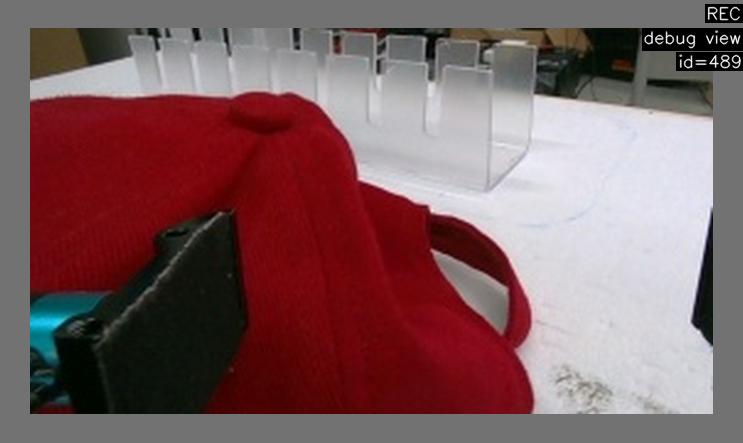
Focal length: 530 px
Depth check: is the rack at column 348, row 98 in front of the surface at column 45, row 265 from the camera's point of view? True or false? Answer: false
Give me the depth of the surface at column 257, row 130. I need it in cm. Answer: 13.0 centimetres
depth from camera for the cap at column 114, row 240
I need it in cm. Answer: 9.7 centimetres
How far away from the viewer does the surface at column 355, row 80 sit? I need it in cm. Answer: 30.4 centimetres
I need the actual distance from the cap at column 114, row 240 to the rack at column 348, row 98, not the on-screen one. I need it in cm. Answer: 23.1 centimetres
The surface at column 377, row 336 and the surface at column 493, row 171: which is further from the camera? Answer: the surface at column 493, row 171
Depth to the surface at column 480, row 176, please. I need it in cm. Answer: 28.5 centimetres
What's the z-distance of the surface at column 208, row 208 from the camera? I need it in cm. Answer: 11.1 centimetres
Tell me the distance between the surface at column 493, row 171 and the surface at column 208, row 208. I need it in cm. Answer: 22.0 centimetres
